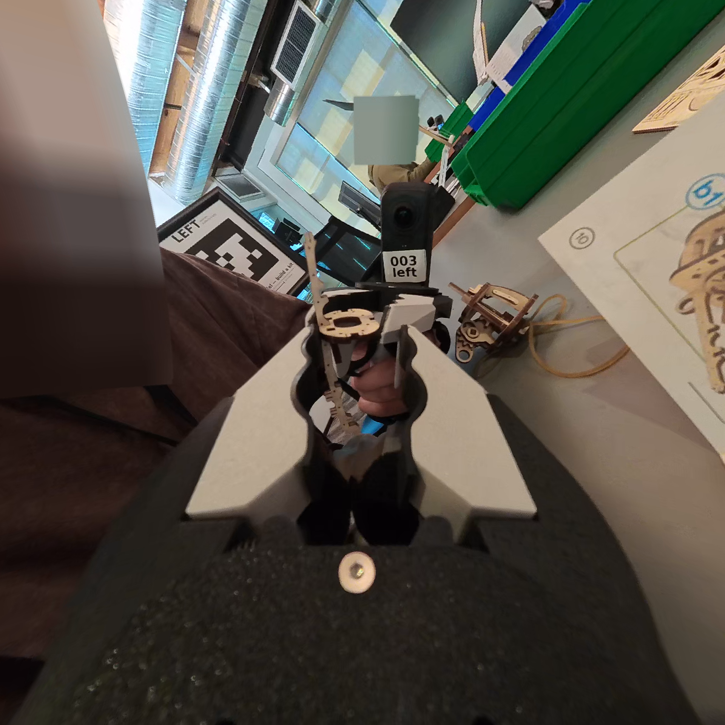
What is the depth value of the half-built wooden model @ <490, 321>?
a) 21 cm
b) 31 cm
a) 21 cm
How far does the camera sit from point <545, 661>?
a) 6 cm
b) 3 cm
c) 8 cm
d) 4 cm
d) 4 cm
Let me know how far beyond the instruction sheet @ <647, 294> point <164, 23> sits along the viewing direction.
a) 204 cm
b) 145 cm
a) 204 cm
What is the depth value of the strip @ <327, 364>?
a) 14 cm
b) 8 cm
a) 14 cm
How far back from point <558, 690> is point <500, 183> along the optical axis?
a) 22 cm
b) 35 cm
b) 35 cm
